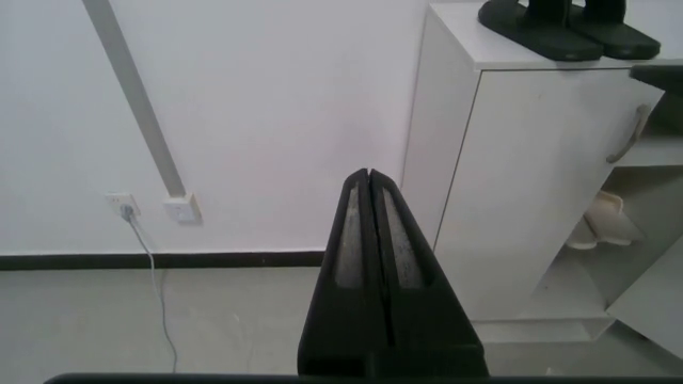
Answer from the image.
what depth is the spot at (124, 316) at -> Approximately 113.5 cm.
what depth is the spot at (312, 269) at -> Approximately 125.8 cm.
what depth is the spot at (204, 141) at -> Approximately 90.8 cm.
what depth is the spot at (149, 252) at -> Approximately 118.8 cm.
what depth is the spot at (559, 268) at -> Approximately 107.0 cm.
what depth is the spot at (99, 335) at -> Approximately 109.3 cm.
Tell me the distance between the spot at (515, 34) and the spot at (204, 141). -> Approximately 73.6 cm.
Work out how far the spot at (515, 34) is from the camera's viewpoint. -> Approximately 51.1 cm.
